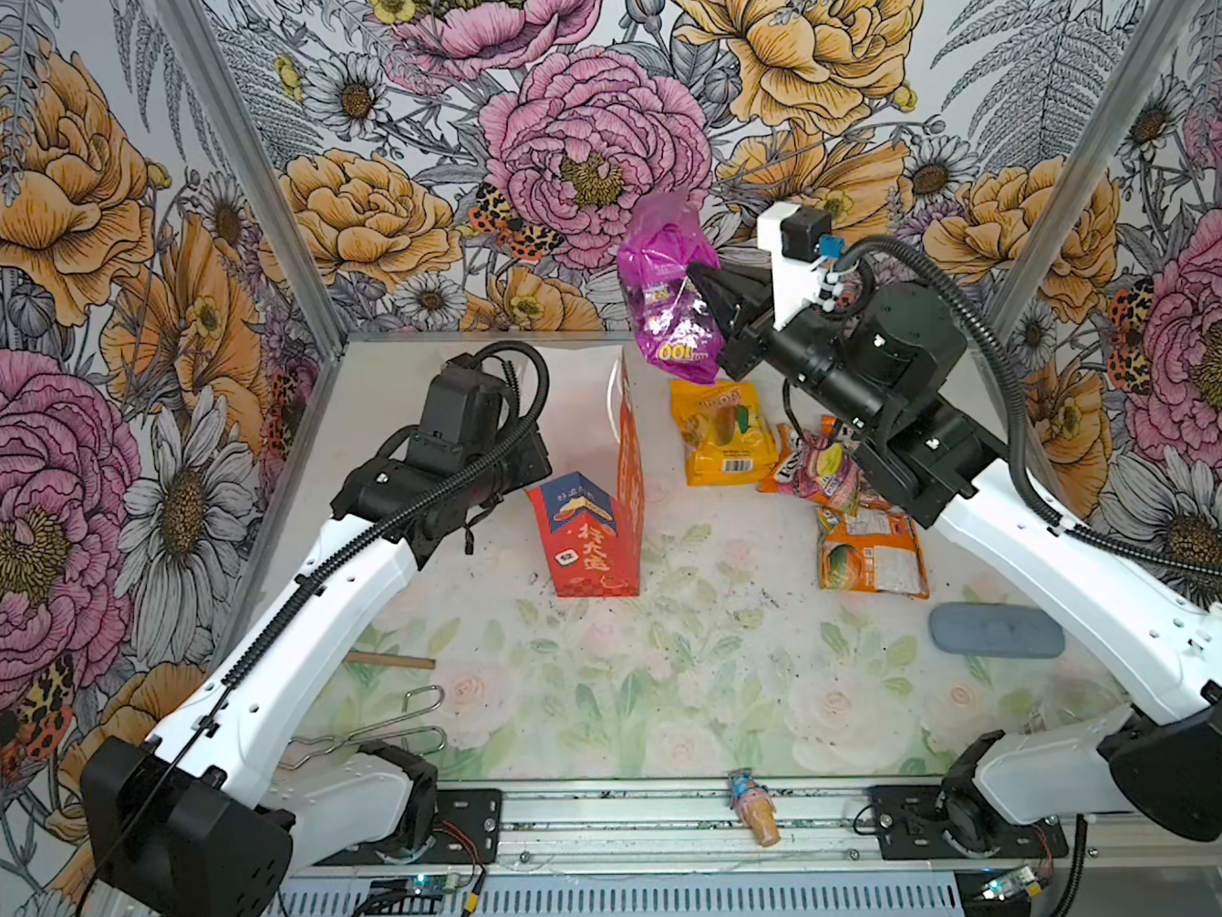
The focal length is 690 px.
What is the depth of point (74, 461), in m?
0.699
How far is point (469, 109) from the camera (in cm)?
95.5
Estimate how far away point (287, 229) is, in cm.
107.1
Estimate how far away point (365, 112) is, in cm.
96.1
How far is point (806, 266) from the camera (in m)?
0.508
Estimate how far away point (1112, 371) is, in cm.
97.9
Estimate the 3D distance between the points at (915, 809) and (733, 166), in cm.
85.3
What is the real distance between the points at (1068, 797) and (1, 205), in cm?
103.9
